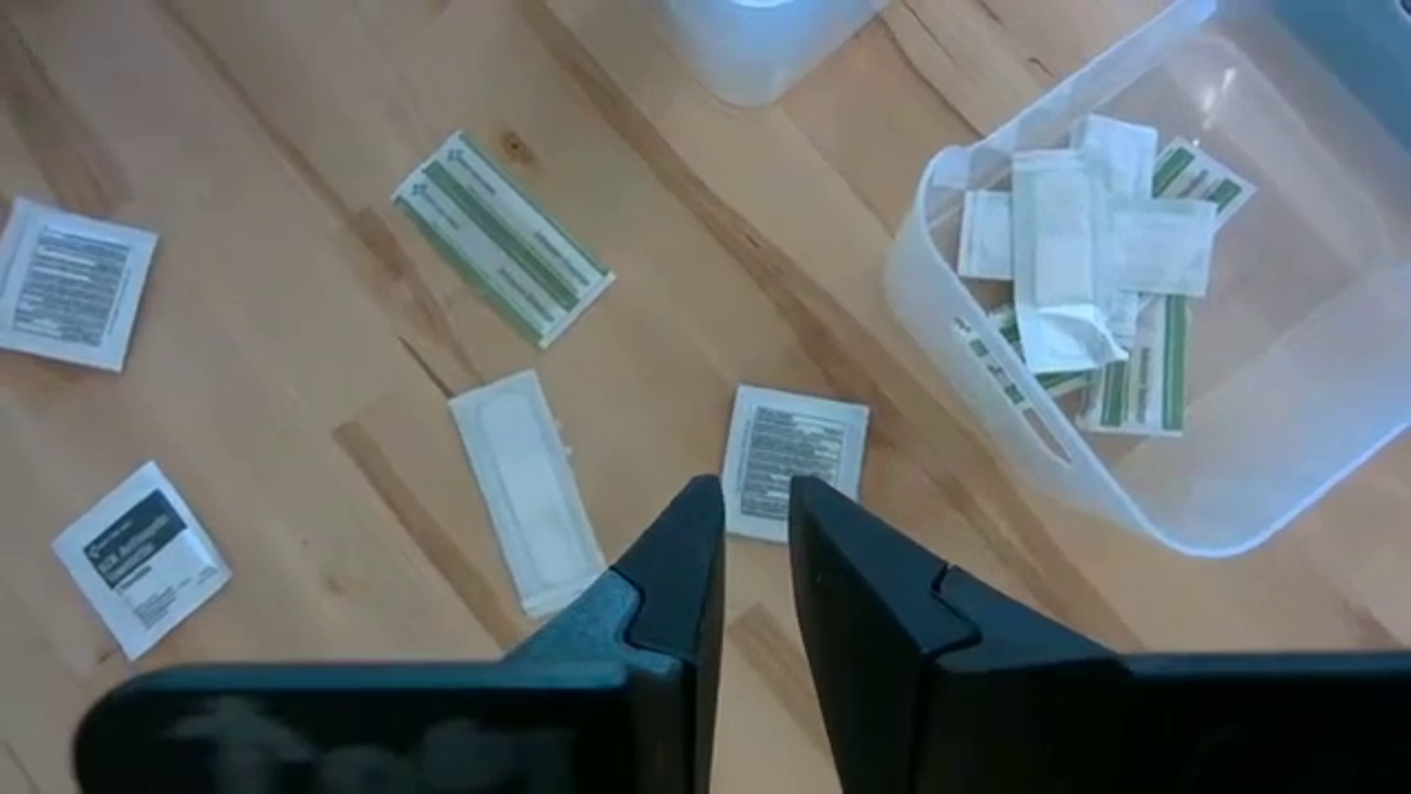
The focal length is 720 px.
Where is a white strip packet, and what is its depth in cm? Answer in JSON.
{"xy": [516, 453], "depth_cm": 27.5}
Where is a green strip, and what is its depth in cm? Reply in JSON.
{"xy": [437, 175], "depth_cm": 28.5}
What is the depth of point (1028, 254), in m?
0.271
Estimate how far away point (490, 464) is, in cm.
27.5
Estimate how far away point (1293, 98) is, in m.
0.286
